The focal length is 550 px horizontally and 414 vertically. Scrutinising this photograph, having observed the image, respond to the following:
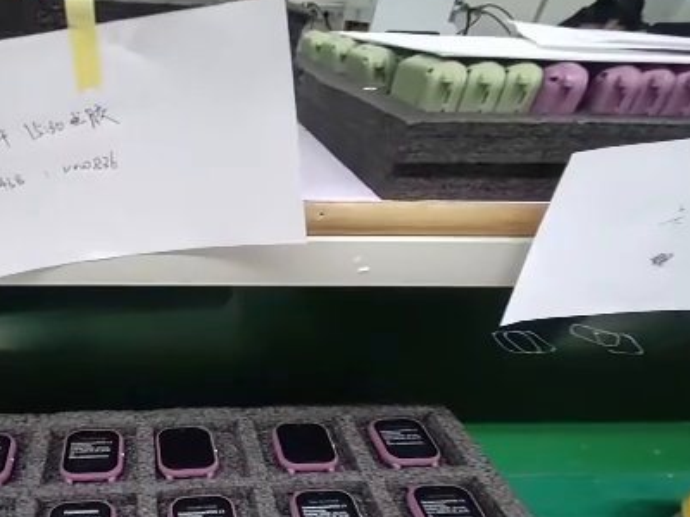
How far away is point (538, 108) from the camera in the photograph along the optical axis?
26.2 centimetres

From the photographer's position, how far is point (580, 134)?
24.7cm

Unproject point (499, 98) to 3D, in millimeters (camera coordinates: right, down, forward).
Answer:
(54, -77, 260)

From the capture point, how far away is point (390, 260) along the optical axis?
0.25 metres

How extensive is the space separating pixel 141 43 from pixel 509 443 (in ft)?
1.39

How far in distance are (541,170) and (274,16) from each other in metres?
0.13

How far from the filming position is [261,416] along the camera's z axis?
361 millimetres

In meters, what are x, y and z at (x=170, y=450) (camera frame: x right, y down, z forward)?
(-0.121, 0.182, 0.358)

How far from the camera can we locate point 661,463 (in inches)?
17.55

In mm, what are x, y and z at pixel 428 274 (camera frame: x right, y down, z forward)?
(34, 11, 262)

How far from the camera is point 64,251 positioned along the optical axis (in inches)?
8.10

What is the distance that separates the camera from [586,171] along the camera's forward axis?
24.3cm

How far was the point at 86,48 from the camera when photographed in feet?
0.58

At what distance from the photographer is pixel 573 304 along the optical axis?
0.28 meters
